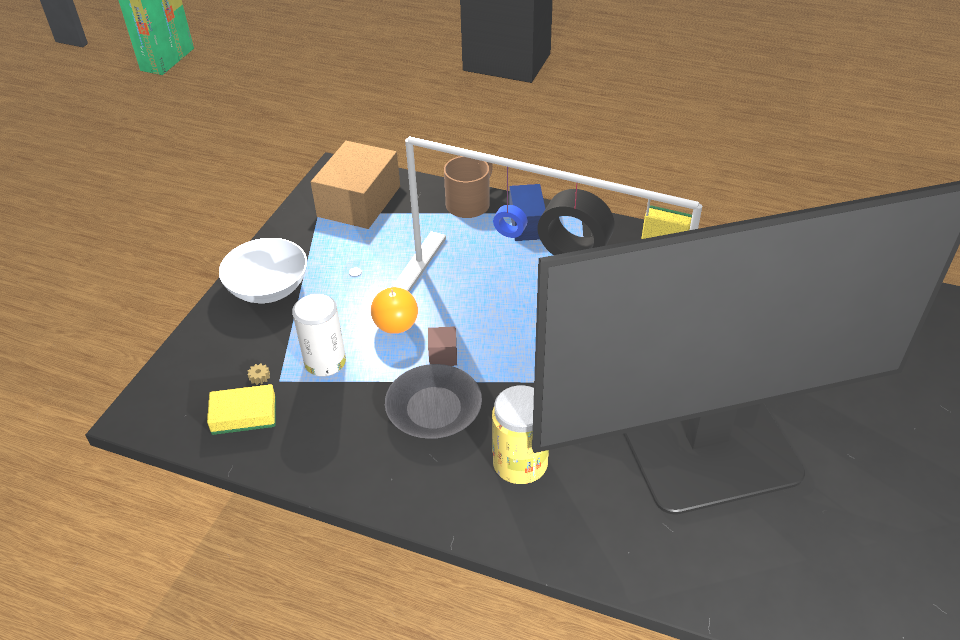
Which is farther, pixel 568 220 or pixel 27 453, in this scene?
pixel 27 453

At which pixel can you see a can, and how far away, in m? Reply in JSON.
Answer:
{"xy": [319, 334], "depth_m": 1.363}

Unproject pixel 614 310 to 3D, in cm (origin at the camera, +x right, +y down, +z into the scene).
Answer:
(15.3, -1.1, 104.8)

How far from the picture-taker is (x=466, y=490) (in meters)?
1.279

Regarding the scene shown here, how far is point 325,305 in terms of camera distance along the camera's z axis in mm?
1370

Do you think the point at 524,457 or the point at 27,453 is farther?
the point at 27,453

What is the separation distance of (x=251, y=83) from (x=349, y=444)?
2.304 m

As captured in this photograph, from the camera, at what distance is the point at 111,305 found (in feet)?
8.179

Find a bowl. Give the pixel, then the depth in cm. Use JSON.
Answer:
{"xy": [263, 269], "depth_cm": 160.5}

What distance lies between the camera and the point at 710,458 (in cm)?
129.7

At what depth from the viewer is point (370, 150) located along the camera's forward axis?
1723mm

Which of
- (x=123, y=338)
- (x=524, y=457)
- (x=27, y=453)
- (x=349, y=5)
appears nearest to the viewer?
(x=524, y=457)

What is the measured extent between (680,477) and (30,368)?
5.816 feet

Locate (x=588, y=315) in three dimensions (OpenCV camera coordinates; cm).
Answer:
(12.3, -0.5, 104.3)

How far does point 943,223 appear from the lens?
3.568 feet

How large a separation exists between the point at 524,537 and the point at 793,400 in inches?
18.60

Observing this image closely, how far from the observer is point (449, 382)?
1.407 meters

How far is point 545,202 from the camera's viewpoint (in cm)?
173.6

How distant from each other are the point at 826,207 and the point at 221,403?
2.869ft
